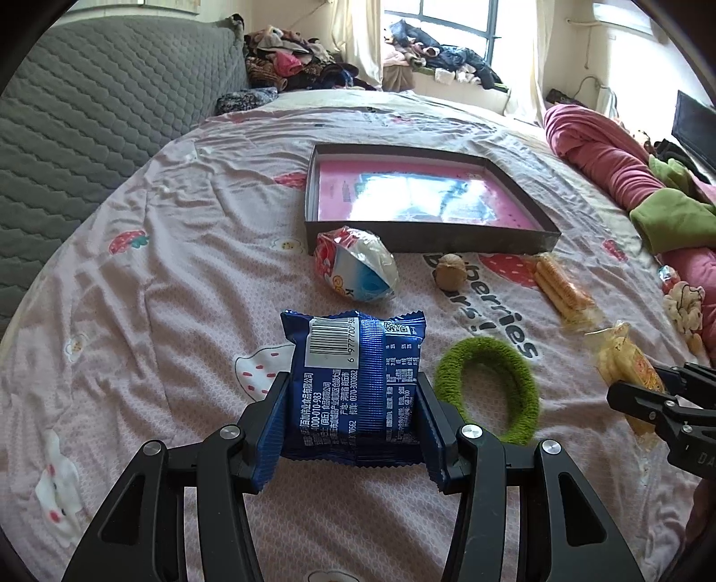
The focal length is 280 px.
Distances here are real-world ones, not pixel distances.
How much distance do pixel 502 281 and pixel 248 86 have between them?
5.500 ft

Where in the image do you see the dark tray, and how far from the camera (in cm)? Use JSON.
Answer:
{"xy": [430, 237], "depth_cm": 25.7}

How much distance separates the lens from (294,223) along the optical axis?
290 millimetres

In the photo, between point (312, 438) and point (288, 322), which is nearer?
point (312, 438)

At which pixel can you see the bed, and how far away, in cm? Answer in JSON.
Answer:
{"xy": [179, 278], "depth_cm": 21.3}

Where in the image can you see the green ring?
[488, 390]

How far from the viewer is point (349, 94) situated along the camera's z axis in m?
1.085

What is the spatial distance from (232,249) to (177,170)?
31.9cm

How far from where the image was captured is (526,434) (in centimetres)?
12.3

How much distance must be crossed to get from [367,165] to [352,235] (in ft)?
0.826

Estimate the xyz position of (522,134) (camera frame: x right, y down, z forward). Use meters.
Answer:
(0.697, -0.715, 0.822)

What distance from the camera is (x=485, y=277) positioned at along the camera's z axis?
0.246m

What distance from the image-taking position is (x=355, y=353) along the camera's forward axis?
11.1cm

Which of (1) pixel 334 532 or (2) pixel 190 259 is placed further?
(2) pixel 190 259

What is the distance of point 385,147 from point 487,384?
38.3 centimetres

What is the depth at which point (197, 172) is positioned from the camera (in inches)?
15.04

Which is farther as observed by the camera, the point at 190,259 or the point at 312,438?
the point at 190,259

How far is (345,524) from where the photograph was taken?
4.34 inches

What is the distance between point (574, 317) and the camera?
0.193 m

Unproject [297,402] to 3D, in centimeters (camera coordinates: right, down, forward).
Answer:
(-2.2, 3.7, 10.2)
